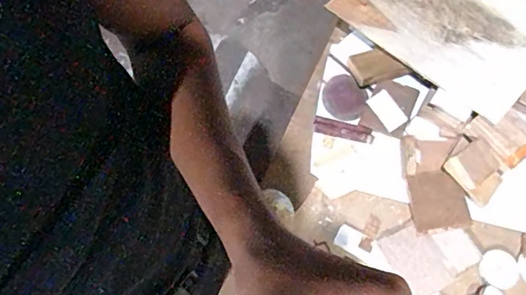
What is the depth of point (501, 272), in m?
0.695
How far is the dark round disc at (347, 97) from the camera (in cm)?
79.8
